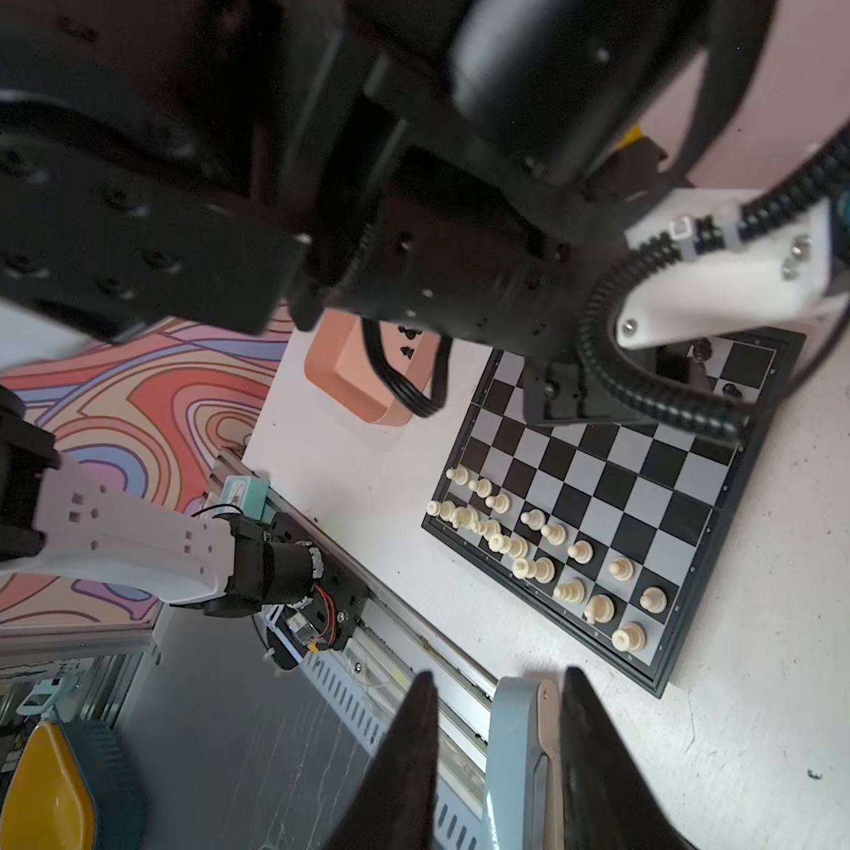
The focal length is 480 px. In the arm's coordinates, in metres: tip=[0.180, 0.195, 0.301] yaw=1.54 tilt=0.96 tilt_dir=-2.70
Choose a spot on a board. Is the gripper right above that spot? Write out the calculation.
Board: at (642, 488)
Where the gripper would land: (725, 633)
Error right in the picture ≈ -0.038 m
Error up in the picture ≈ 0.095 m
Picture right, in the arm's axes = (cos(yaw), sin(yaw)) = (cos(1.54), sin(1.54)) = (0.031, 1.000)
Picture up, in the arm's axes = (-sin(yaw), cos(yaw)) = (-1.000, 0.031)
Move = error right * picture right + error up * picture up = -0.038 * (0.031, 1.000) + 0.095 * (-1.000, 0.031) = (-0.096, -0.035) m
Goal = tip + move = (0.180, 0.195) + (-0.096, -0.035) = (0.084, 0.160) m
Distance to move = sqrt((-0.096)^2 + (-0.035)^2) = 0.102 m
Lined up (within 0.02 m)? 0.102 >= 0.02, so no
